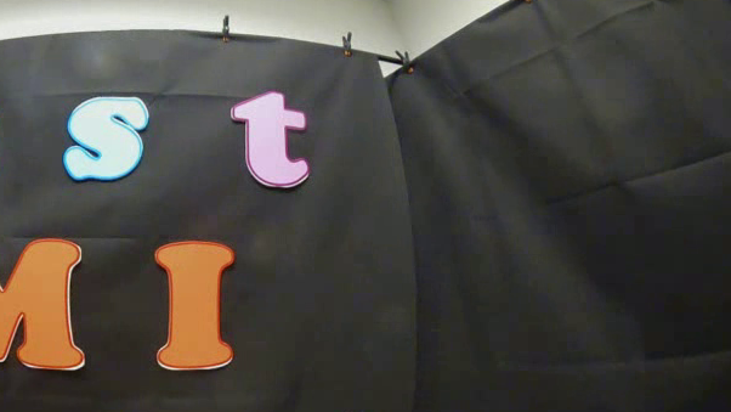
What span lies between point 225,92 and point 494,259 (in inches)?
30.88

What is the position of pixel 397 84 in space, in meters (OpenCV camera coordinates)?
(0.134, -0.466, 1.281)

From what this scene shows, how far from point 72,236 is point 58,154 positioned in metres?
0.223

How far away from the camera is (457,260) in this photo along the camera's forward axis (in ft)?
3.064

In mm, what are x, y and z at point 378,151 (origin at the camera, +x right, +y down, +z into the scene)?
(40, -168, 1064)

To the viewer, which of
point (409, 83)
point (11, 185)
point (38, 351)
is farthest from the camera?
point (409, 83)

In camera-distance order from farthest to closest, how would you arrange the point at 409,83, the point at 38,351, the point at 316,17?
the point at 316,17
the point at 409,83
the point at 38,351

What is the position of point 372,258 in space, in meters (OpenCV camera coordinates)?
(0.018, 0.141, 0.940)

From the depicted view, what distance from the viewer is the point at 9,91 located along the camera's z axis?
2.039 feet

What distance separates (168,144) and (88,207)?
245 millimetres

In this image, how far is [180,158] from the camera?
2.577 feet

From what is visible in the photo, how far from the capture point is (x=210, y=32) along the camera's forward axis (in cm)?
95.0

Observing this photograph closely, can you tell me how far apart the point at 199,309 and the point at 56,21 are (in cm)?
127.2

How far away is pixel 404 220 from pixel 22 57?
1.149m

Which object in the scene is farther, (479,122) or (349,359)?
(479,122)

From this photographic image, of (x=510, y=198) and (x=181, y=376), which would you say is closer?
(x=181, y=376)

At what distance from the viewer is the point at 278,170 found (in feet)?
2.929

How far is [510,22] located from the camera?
0.965 metres

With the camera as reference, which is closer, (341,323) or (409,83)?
(341,323)

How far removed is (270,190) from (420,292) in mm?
476

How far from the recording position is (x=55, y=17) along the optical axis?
36.71 inches

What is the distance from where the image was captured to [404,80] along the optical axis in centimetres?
126.2

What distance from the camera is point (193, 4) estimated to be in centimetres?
134.5
